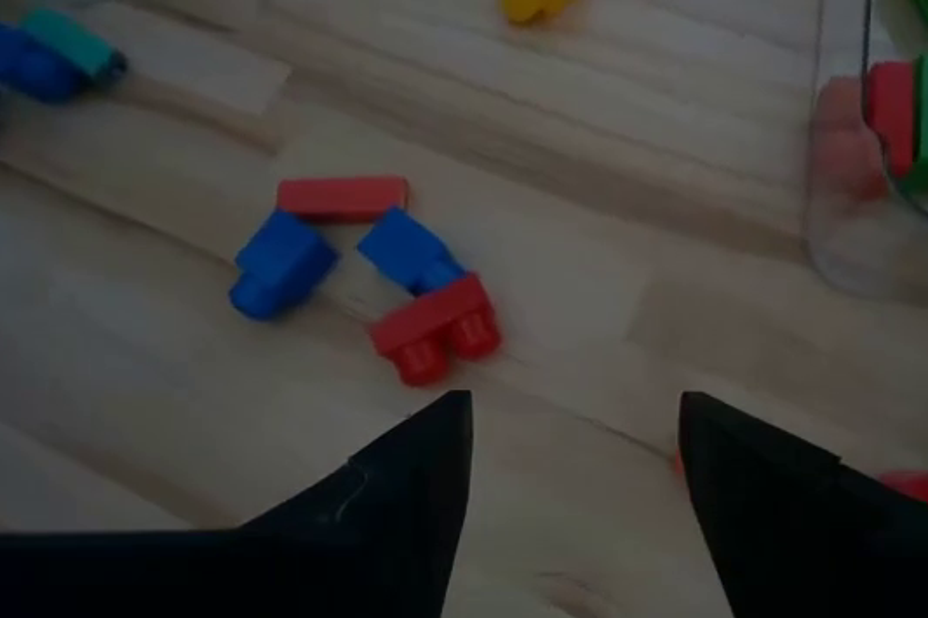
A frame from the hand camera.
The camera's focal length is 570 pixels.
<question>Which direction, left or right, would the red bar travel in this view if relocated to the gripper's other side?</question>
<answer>Right.</answer>
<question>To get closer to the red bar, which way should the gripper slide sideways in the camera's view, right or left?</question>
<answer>Left.</answer>
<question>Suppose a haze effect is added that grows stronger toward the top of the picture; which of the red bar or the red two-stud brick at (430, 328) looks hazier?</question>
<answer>The red bar.</answer>
